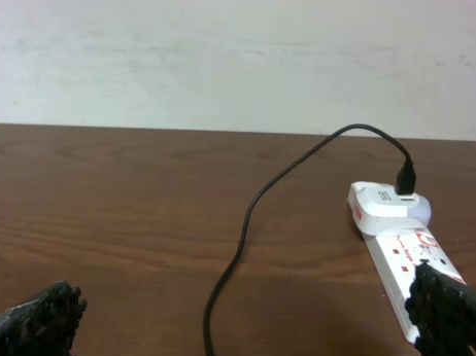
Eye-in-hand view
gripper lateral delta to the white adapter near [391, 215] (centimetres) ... right: 15.1
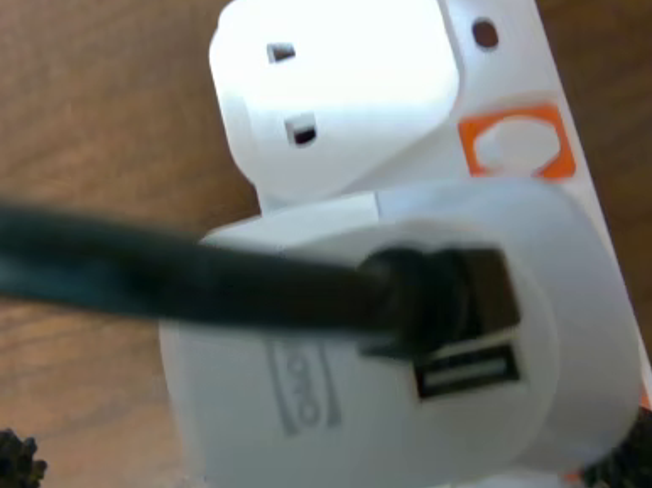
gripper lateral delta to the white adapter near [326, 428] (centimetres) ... right: 0.7
